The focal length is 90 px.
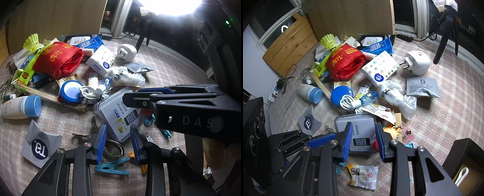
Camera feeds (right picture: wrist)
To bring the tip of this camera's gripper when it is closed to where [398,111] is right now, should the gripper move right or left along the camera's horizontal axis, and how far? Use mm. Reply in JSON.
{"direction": "right", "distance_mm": 65}

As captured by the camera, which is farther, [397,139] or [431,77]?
[431,77]

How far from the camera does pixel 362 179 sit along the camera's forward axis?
12.4 centimetres

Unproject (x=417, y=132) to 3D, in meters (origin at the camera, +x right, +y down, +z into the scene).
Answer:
(0.099, 0.059, 0.143)

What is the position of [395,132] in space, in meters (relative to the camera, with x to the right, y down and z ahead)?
(0.046, 0.047, 0.126)

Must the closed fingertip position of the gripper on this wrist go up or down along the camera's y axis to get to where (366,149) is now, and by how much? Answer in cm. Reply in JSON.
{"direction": "down", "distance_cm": 4.3}

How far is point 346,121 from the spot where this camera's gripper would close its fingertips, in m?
0.032

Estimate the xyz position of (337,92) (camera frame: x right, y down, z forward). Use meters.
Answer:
(-0.060, -0.020, 0.205)

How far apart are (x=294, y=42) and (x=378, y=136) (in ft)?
2.357

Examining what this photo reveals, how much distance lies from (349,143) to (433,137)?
0.153 meters

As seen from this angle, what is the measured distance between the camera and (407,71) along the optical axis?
20.3cm

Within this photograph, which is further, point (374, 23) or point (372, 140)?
point (374, 23)

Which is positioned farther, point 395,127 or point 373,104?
point 373,104

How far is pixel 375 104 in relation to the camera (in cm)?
17.9

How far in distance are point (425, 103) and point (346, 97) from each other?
161 millimetres

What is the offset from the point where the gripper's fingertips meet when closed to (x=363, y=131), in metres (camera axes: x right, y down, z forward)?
(-0.001, 0.009, 0.007)

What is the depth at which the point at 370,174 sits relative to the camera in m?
0.129

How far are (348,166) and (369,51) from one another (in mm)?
300

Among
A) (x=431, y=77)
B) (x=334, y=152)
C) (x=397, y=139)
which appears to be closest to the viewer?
(x=334, y=152)

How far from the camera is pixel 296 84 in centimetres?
34.0

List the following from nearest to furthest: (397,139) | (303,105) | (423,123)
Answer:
1. (397,139)
2. (423,123)
3. (303,105)

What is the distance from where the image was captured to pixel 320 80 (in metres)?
0.280

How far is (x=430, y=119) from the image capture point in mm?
144

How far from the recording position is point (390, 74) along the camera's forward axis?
0.625 ft

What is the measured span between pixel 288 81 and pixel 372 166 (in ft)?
1.893

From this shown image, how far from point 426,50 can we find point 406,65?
13.8 cm

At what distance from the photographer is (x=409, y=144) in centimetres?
13.6
